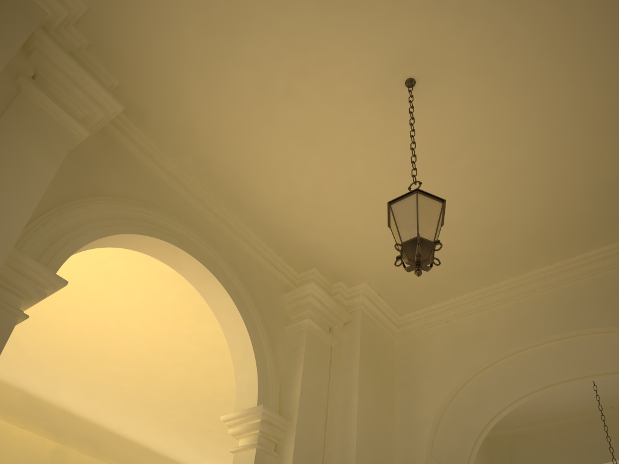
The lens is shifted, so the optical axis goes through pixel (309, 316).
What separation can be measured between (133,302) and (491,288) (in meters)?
5.72

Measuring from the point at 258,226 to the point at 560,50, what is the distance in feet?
12.9

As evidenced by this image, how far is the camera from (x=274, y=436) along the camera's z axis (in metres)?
6.22

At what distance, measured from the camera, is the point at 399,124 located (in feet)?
18.6

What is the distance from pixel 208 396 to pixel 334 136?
7.16 metres

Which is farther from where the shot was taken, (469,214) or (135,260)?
(135,260)

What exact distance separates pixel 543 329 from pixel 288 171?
12.8 ft

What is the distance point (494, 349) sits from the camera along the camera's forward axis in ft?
23.8

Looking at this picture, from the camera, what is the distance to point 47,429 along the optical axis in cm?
1382

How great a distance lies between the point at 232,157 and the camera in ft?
20.4

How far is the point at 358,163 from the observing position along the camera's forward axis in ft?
20.1

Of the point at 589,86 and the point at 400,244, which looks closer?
the point at 400,244

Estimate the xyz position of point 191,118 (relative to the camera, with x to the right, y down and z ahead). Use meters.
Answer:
(-1.30, -2.18, 5.83)

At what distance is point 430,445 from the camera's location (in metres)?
7.18

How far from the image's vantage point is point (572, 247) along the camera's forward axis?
6.87 m

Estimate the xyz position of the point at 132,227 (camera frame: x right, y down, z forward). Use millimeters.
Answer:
(-1851, -932, 5543)

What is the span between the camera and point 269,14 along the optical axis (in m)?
4.87

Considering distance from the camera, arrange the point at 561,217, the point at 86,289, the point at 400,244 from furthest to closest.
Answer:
the point at 86,289
the point at 561,217
the point at 400,244

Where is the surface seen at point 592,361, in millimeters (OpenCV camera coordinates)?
(3841, 614, 7196)

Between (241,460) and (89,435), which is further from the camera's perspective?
(89,435)

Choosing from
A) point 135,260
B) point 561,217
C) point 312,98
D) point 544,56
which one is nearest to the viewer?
point 544,56

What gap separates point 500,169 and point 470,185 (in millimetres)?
376

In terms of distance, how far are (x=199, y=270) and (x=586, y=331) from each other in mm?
4853
